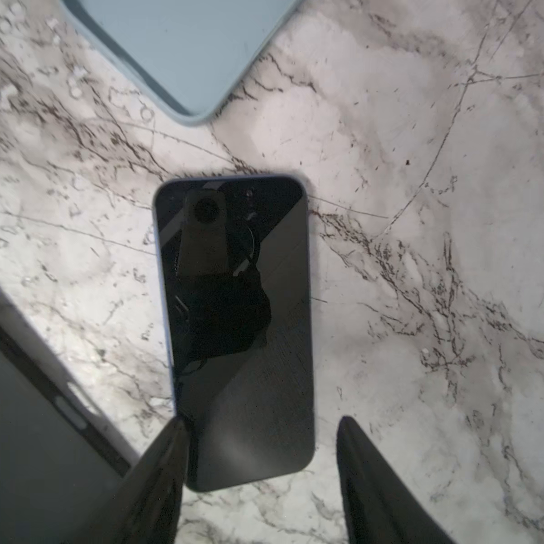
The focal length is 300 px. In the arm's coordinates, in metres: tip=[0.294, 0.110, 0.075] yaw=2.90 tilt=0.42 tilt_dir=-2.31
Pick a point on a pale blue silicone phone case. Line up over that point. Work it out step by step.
Pale blue silicone phone case: pixel (184, 48)
Going straight down, the gripper lands at: (236, 360)
Offset right in the image: about -0.022 m
Offset up in the image: about 0.135 m
Image right, in the arm's axes = (cos(yaw), sin(yaw)) = (cos(2.90), sin(2.90)) = (-0.971, 0.239)
Image up, in the arm's axes = (-sin(yaw), cos(yaw)) = (-0.239, -0.971)
Move = offset right * image right + offset up * image up = -0.022 * (-0.971, 0.239) + 0.135 * (-0.239, -0.971) = (-0.011, -0.136) m
New position = tip + move = (0.294, 0.110) + (-0.011, -0.136) = (0.283, -0.026) m
Distance to move = sqrt((-0.011)^2 + (-0.136)^2) = 0.136 m
Lined up already (within 0.02 m)? 0.136 >= 0.02, so no
